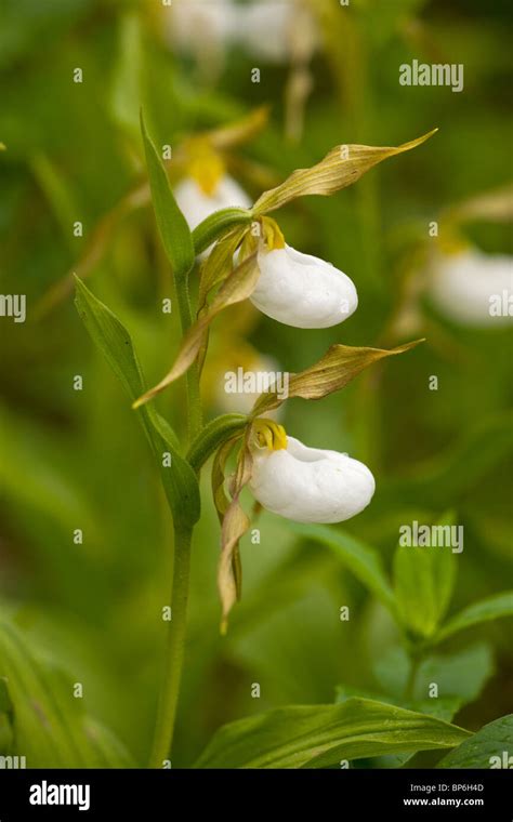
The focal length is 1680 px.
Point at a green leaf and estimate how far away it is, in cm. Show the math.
Pixel: (326, 736)
Edge pixels: (207, 746), (467, 731)
Span in pixels = √((467 - 207)² + (746 - 731)²) = 260 px
Real span ≈ 4.8 cm
Depth = focal length × real span / span in pixels = 1680 × 4.8 / 260 = 31.0 cm
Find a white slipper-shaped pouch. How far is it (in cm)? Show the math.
Pixel: (310, 484)
Edge pixels: (251, 474), (372, 493)
Span in pixels = √((372 - 251)² + (493 - 474)²) = 122 px
Real span ≈ 2.2 cm
Depth = focal length × real span / span in pixels = 1680 × 2.2 / 122 = 30.3 cm
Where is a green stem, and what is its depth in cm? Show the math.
Pixel: (180, 575)
Edge pixels: (158, 766), (184, 277)
Span in pixels = √((184 - 158)² + (766 - 277)²) = 490 px
Real span ≈ 9.1 cm
Depth = focal length × real span / span in pixels = 1680 × 9.1 / 490 = 31.2 cm
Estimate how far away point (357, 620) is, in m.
0.447
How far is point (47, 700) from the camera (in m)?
0.344
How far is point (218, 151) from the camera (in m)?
0.434
